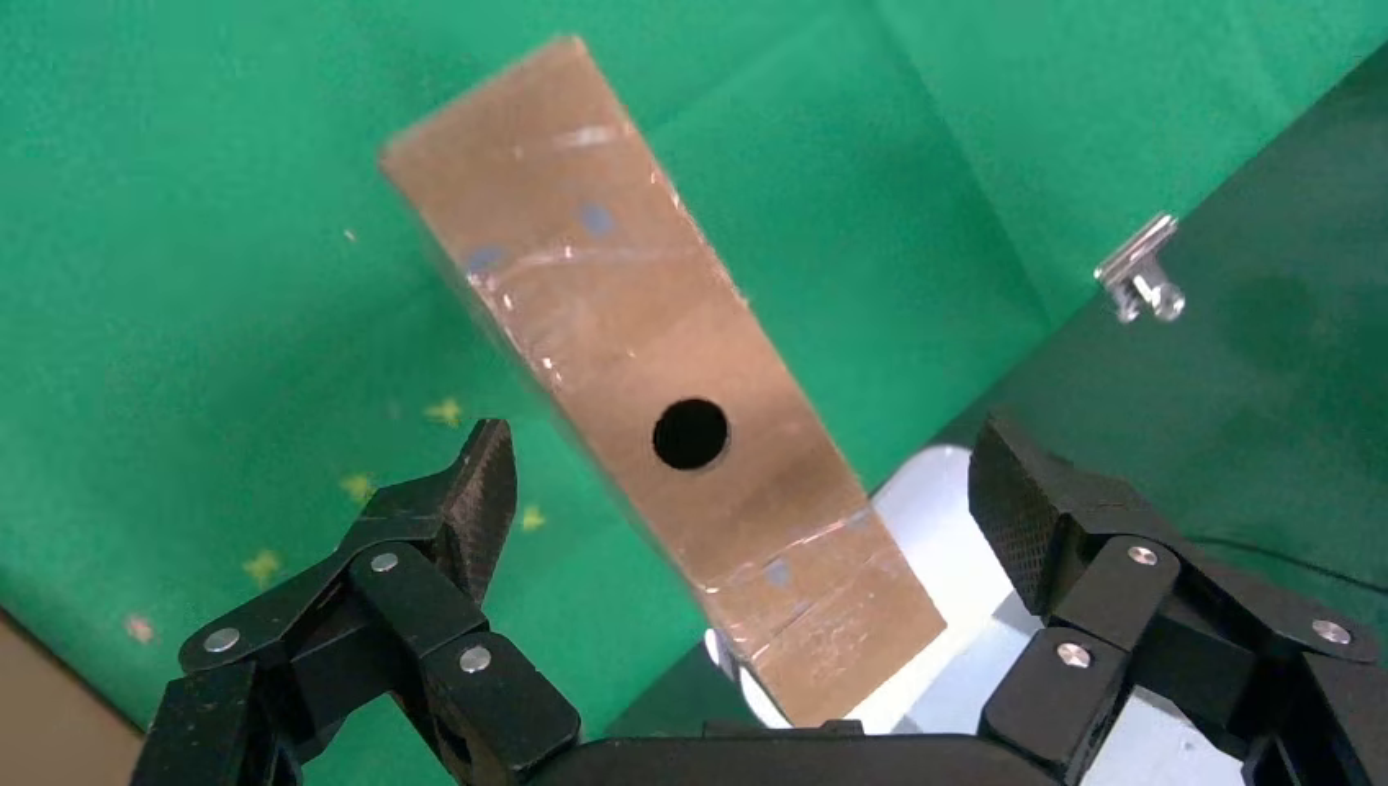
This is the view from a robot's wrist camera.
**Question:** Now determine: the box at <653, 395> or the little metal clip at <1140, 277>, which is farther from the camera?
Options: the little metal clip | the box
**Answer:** the little metal clip

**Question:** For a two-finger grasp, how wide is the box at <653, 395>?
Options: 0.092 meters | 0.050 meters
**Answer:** 0.050 meters

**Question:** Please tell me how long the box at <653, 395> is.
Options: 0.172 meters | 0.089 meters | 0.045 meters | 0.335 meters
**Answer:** 0.172 meters

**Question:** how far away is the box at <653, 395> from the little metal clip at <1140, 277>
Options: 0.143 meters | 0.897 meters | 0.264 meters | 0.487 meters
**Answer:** 0.487 meters

